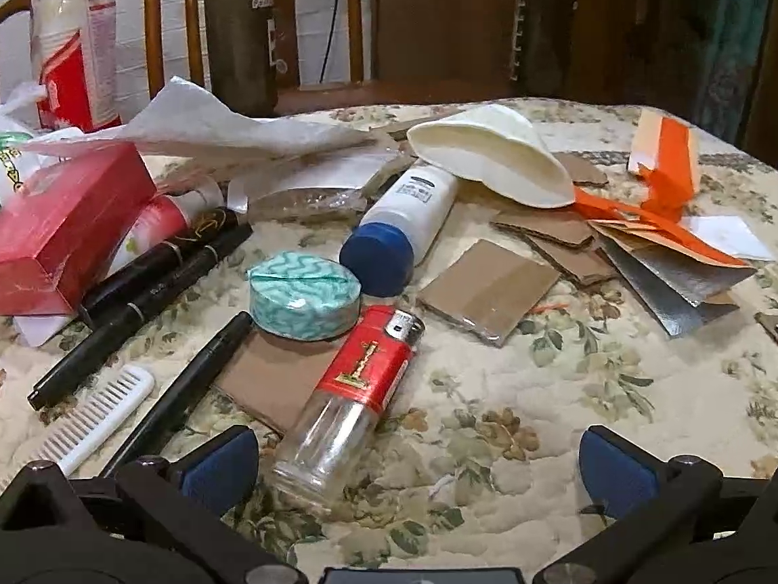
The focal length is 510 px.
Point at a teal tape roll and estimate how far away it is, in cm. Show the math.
Position in the image: (303, 293)
Endpoints: (249, 296), (361, 296)
Apparent size = 361 − 249 = 112 px
Physical size ≈ 4.5 cm
Depth = focal length × physical size ÷ apparent size = 510 × 4.5 ÷ 112 = 20.5 cm
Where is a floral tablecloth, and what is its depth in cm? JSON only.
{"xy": [475, 412], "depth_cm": 17.3}
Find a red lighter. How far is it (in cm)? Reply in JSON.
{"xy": [357, 391], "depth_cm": 16.4}
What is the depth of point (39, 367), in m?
0.18
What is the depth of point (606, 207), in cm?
26.9
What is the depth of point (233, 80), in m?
0.44
